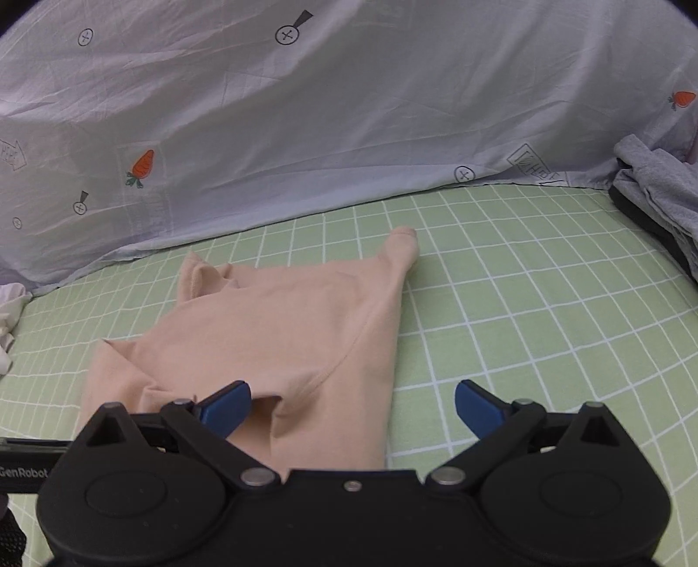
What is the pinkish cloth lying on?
A green sheet with white grid lines

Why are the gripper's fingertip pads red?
The fingertip pads aren't red; they are blue.

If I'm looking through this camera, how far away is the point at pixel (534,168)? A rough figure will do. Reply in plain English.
15 inches, roughly.

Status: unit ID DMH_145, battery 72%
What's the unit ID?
DMH_145

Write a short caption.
A robotic gripper reaches toward a rumpled peach garment lying on a green checked sheet.

